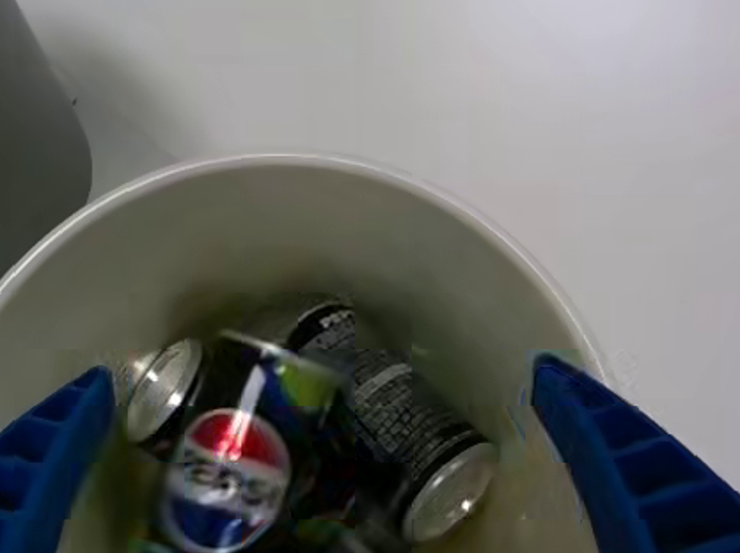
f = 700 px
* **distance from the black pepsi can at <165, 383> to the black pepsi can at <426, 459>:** 0.12 m
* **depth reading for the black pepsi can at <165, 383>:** 0.31 m
